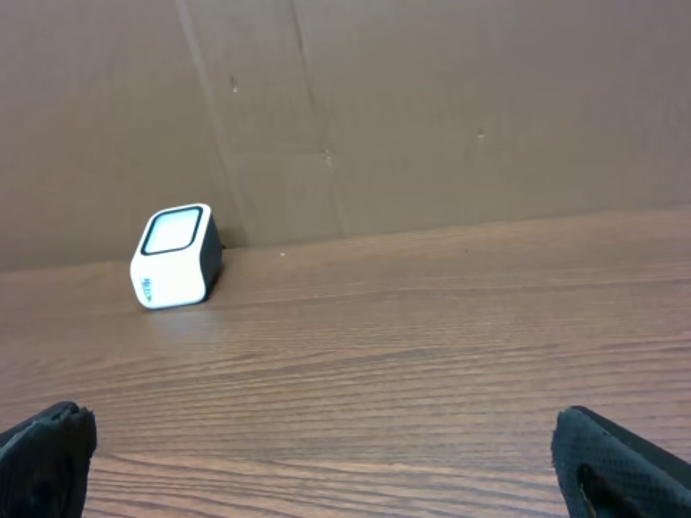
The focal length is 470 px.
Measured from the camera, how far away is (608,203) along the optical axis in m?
0.58

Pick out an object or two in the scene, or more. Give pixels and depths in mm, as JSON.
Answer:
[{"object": "scanner", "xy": [176, 258], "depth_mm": 545}, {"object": "cardboard wall", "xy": [454, 100], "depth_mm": 555}]

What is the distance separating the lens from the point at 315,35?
0.55m

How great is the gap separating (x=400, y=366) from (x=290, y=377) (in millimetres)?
96

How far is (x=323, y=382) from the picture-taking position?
394 millimetres

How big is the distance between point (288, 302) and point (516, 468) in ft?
0.99

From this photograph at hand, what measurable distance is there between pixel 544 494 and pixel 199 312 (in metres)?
0.40

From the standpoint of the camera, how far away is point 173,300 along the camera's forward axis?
0.56m

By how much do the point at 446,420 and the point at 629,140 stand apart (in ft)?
1.36

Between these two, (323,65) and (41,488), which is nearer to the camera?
(41,488)

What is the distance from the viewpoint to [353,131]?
59.4 centimetres

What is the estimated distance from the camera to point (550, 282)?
465 millimetres

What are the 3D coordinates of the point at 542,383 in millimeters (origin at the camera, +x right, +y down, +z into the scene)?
(145, 92, 348)

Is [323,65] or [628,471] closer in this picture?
[628,471]

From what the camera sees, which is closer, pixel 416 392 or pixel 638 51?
pixel 416 392

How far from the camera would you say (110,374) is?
46.2 cm

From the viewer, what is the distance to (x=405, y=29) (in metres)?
0.53

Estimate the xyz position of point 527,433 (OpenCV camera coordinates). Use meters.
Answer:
(0.120, 0.115, 0.310)
